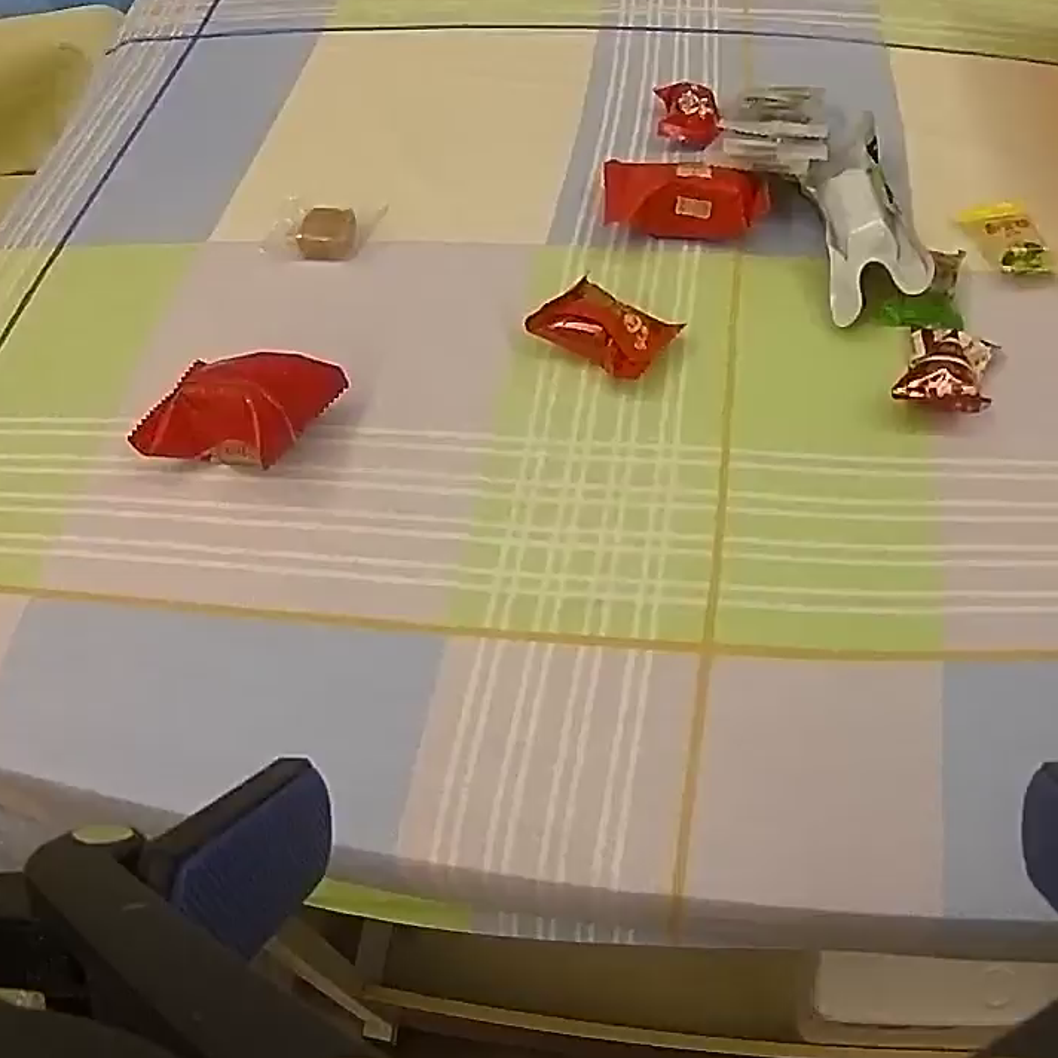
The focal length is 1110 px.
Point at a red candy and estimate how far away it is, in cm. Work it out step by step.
Location: (604, 324)
Edge pixels: (547, 302), (658, 358)
Apparent size = sqrt((658 - 547)^2 + (358 - 302)^2) = 124 px
Actual size: about 4.4 cm
Distance = focal length * actual size / apparent size = 1110 * 4.4 / 124 = 39.4 cm
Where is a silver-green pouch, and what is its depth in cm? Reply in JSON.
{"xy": [925, 305], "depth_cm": 40.8}
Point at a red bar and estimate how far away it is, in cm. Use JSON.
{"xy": [681, 198], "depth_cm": 42.2}
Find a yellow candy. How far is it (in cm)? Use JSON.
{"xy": [1012, 239], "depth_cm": 42.7}
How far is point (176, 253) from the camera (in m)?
0.433
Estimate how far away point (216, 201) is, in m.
0.454
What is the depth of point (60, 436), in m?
0.373
